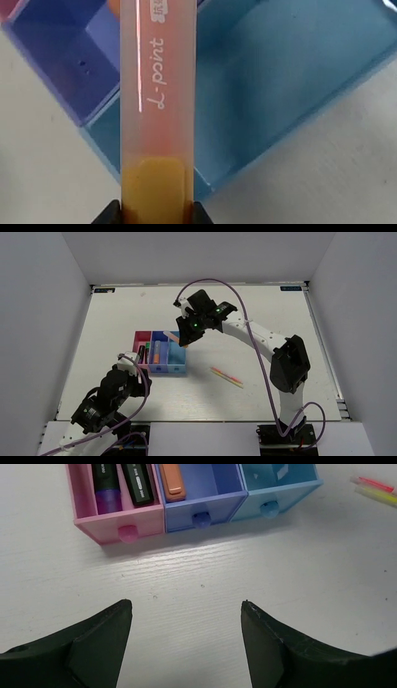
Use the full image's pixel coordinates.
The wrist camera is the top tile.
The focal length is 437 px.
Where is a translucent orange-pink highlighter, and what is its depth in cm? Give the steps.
Location: (156, 90)
Edges: (121, 95), (193, 96)
Apparent span = sqrt((193 - 121)^2 + (96 - 95)^2) = 72 px
Real span: about 2.2 cm
Distance from the camera = focal length * real span / apparent span = 437 * 2.2 / 72 = 13.4 cm
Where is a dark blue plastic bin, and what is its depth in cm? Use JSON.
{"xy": [71, 62], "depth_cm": 26.9}
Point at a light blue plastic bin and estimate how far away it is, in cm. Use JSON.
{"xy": [343, 56], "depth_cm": 24.3}
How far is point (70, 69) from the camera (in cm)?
26.3
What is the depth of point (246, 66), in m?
0.267
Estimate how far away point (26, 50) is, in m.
0.242
